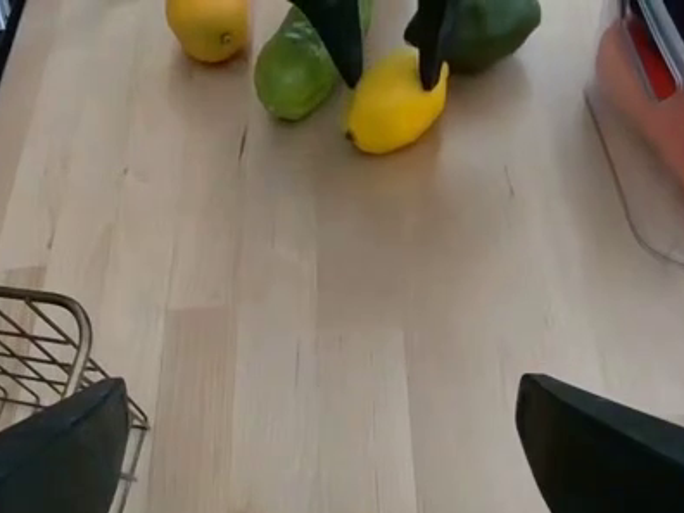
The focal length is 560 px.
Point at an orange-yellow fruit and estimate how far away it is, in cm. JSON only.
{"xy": [223, 37], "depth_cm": 40.0}
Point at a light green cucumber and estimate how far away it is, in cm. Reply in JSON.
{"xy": [296, 78], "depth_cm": 34.9}
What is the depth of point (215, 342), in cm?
33.0
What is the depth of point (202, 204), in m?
0.38
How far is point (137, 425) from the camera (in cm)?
32.0
